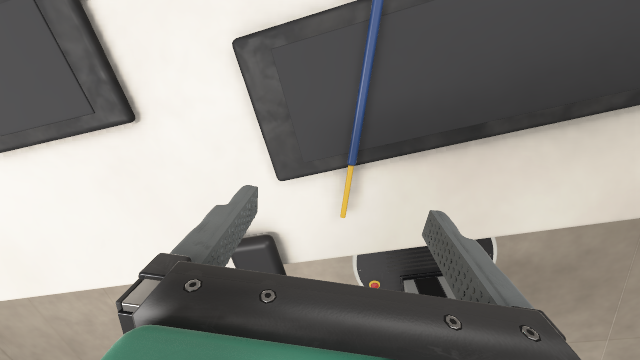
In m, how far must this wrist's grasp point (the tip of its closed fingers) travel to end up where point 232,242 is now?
0.071

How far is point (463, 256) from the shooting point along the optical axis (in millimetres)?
116

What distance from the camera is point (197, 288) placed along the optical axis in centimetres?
6.7

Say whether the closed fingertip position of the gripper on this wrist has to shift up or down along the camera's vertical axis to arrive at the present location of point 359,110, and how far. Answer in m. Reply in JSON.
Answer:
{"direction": "up", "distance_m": 0.105}

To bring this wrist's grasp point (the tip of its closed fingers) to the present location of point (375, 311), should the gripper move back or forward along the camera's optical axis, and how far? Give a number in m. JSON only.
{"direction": "back", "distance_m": 0.096}

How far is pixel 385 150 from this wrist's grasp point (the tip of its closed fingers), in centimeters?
19.0

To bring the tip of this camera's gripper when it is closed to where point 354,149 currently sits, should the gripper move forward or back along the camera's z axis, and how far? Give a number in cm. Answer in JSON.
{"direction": "forward", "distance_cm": 15.6}

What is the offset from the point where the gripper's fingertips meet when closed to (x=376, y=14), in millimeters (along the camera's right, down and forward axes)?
(46, -196, 99)

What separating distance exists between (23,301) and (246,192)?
2.619m

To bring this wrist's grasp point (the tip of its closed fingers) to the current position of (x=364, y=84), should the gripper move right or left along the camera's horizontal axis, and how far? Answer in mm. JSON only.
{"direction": "right", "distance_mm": 38}

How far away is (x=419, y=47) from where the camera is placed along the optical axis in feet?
0.911

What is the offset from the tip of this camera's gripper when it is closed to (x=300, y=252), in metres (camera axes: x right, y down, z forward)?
(-0.048, 0.104, 0.261)

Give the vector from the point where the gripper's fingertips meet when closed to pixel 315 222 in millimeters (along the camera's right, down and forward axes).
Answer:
(-21, 48, 236)

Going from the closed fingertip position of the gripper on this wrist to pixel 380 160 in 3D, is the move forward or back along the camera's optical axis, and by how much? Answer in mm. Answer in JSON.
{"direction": "forward", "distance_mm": 189}

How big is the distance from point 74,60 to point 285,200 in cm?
32.2

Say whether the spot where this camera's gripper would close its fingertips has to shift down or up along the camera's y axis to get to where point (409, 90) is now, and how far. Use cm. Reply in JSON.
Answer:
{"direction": "up", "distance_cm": 12.8}

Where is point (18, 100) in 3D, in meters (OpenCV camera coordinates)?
(-0.404, -0.107, 0.330)

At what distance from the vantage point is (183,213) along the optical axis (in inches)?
16.07

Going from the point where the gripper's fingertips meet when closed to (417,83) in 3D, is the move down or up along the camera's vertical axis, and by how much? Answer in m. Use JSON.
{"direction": "up", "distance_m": 0.135}

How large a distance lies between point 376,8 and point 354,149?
154 mm
